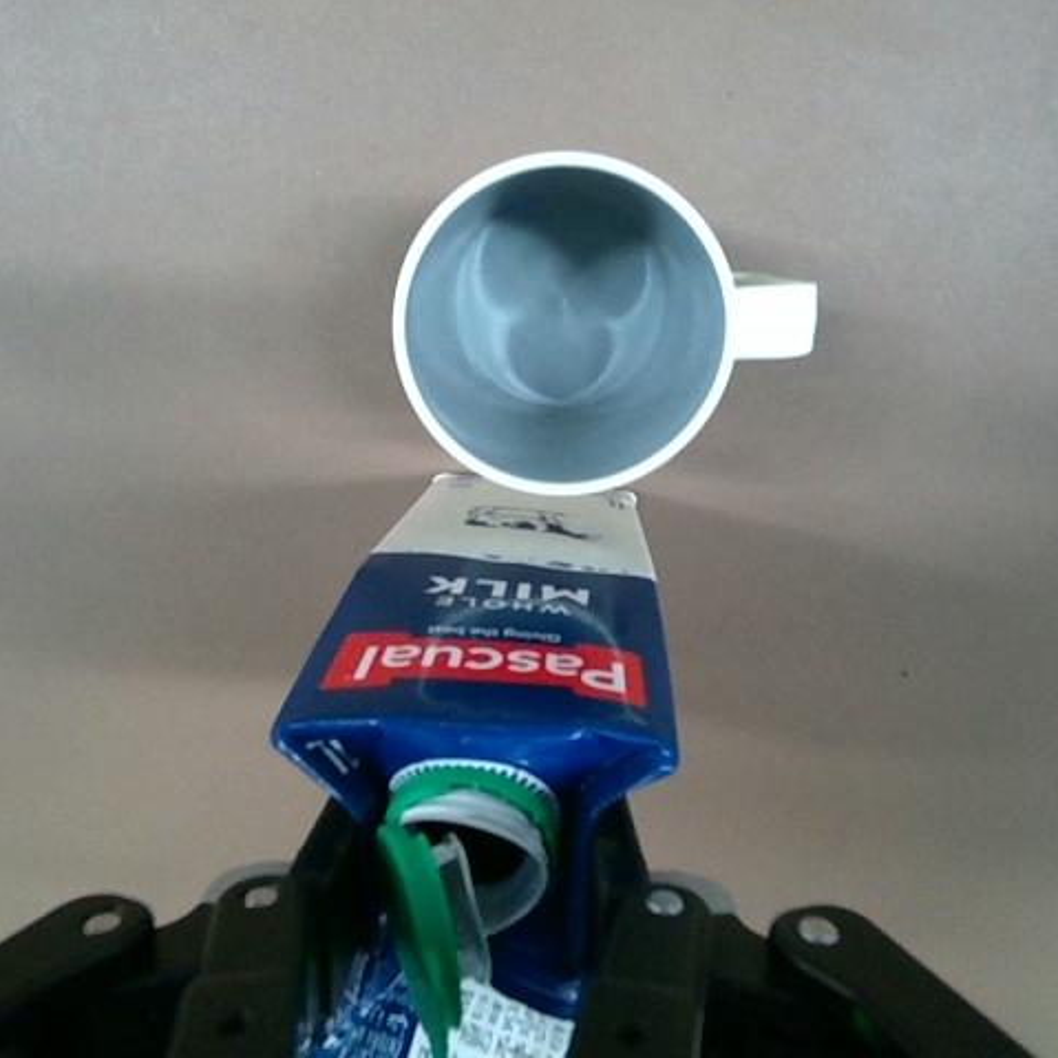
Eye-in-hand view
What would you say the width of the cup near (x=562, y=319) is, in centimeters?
About 8.1 centimeters
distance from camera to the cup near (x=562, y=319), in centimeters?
About 29.3 centimeters
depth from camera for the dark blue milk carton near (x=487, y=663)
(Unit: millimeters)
About 157 millimeters
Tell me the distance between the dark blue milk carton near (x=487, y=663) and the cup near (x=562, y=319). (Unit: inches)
About 6.6 inches
